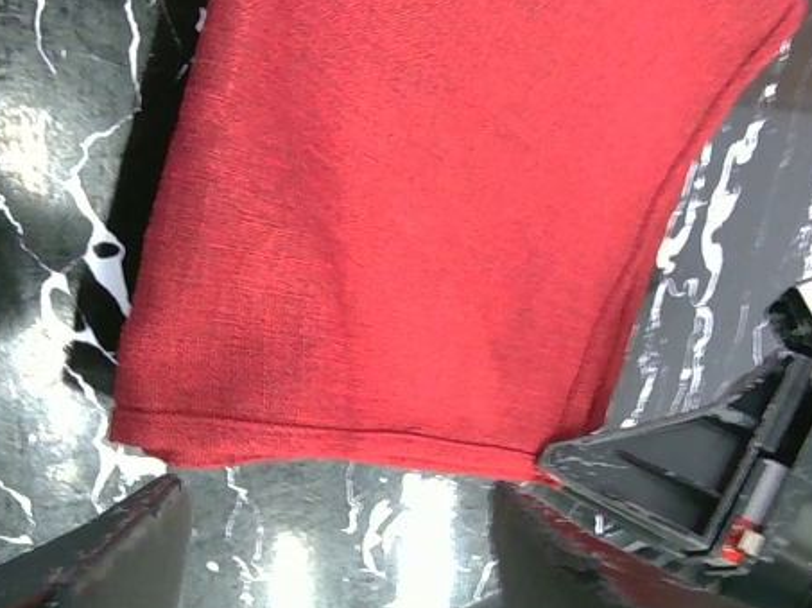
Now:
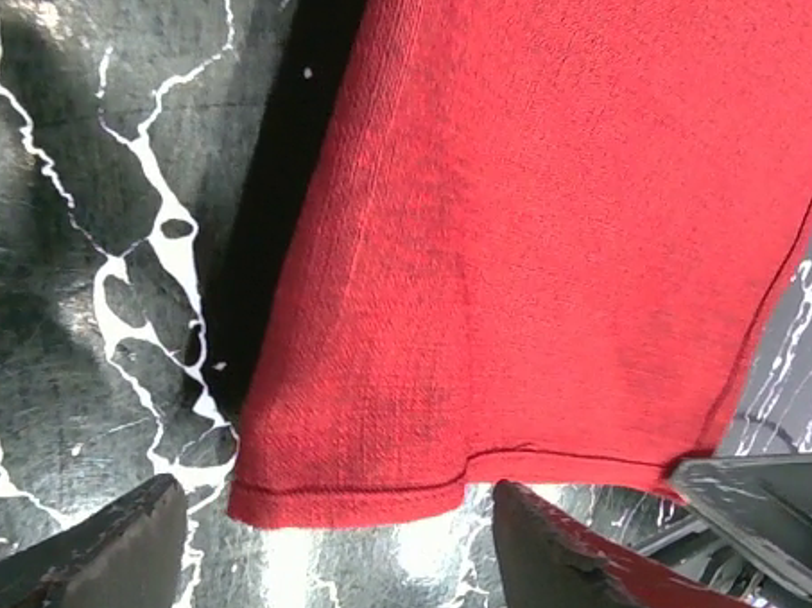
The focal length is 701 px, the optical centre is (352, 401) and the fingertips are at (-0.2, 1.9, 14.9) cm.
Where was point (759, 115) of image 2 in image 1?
[593, 139]
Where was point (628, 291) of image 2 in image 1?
[495, 288]
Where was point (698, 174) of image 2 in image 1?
[546, 186]
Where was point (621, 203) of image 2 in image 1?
[477, 204]
